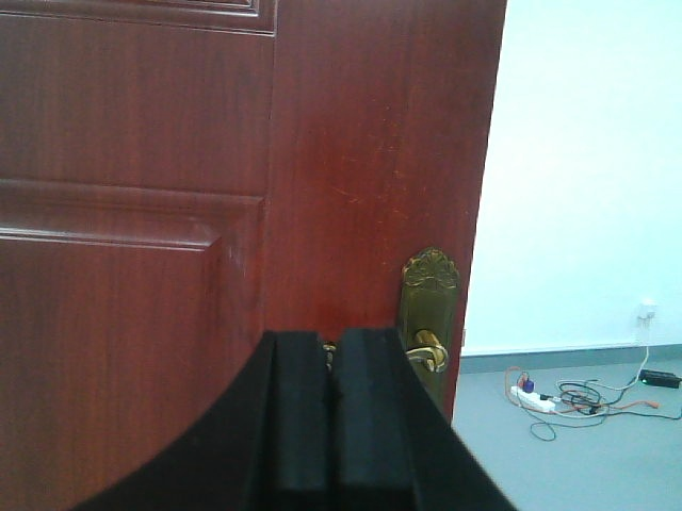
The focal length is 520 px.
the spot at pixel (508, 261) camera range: 10.3 feet
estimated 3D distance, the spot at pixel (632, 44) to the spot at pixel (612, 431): 7.0 feet
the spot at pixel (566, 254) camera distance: 10.6 feet
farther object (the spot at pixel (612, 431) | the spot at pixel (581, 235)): the spot at pixel (581, 235)
